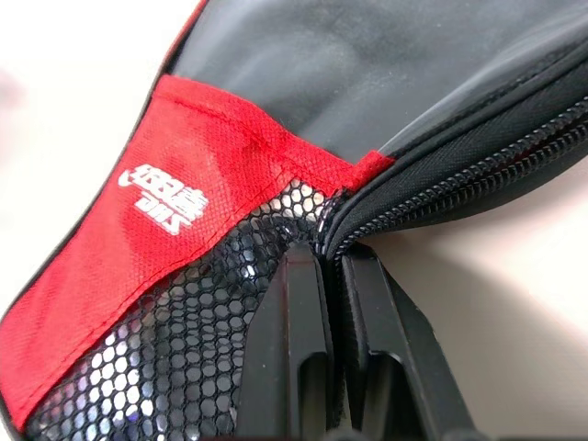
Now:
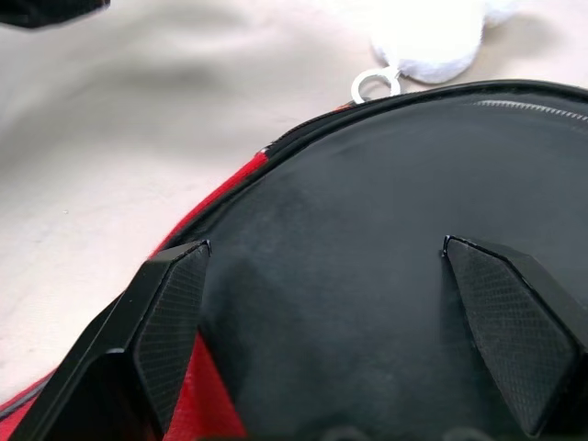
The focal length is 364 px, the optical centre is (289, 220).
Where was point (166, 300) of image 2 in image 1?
on the gripper
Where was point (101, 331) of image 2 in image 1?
on the gripper
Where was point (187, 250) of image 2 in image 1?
on the gripper
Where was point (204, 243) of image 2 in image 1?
on the gripper
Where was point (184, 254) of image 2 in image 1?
on the gripper
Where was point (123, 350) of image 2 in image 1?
on the gripper
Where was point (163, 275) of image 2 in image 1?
on the gripper
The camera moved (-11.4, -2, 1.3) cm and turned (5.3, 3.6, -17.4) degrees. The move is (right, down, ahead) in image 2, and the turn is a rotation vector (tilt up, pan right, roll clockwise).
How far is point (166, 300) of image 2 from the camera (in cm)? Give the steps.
In image 1: it moves with the camera, so can't triangulate
Depth ≈ 7.1 cm
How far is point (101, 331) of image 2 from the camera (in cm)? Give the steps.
In image 1: it moves with the camera, so can't triangulate
Depth ≈ 6.1 cm
